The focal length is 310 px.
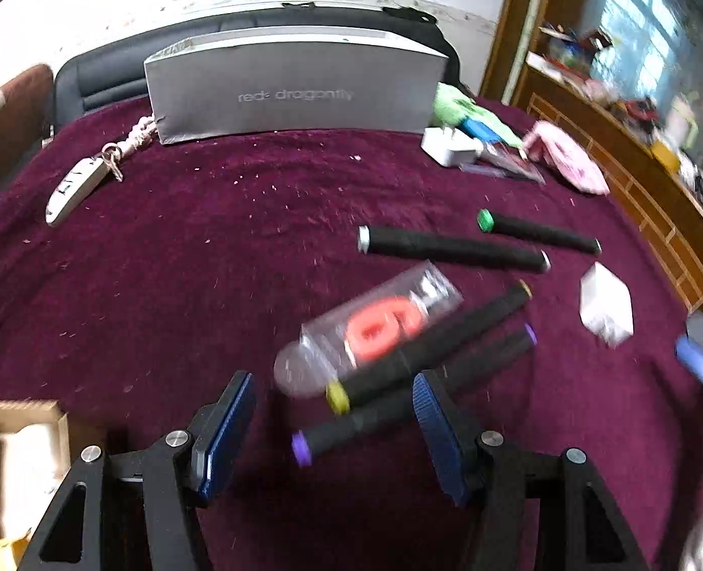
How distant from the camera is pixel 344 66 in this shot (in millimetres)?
231

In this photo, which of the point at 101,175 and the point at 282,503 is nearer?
the point at 282,503

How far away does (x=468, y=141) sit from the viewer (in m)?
0.274

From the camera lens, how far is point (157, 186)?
0.698 ft

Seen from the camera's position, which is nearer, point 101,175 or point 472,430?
point 472,430

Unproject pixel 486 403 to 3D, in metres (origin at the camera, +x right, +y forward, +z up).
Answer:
(0.072, 0.143, -0.061)

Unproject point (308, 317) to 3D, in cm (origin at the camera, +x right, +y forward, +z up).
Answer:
(-2.2, 15.9, -1.7)

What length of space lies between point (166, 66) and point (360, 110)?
0.191 meters

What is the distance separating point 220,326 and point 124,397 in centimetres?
6.5

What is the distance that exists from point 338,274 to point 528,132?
44.0cm

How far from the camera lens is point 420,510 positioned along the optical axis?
0.108 meters

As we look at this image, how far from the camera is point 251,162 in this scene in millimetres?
242

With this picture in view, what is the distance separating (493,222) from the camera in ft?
0.711

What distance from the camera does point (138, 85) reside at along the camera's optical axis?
81.3 cm

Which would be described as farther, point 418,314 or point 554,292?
point 554,292

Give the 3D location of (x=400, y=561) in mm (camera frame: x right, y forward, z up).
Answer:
(23, 92, -117)

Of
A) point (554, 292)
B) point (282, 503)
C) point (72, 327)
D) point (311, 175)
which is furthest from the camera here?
point (311, 175)

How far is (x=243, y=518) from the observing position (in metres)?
0.096

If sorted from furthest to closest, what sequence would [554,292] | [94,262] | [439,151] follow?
1. [439,151]
2. [554,292]
3. [94,262]

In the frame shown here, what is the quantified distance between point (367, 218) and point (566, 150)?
12.34 inches

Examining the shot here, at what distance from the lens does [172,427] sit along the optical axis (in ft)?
0.375

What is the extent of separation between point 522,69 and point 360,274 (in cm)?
140.7

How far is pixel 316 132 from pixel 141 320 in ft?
0.764
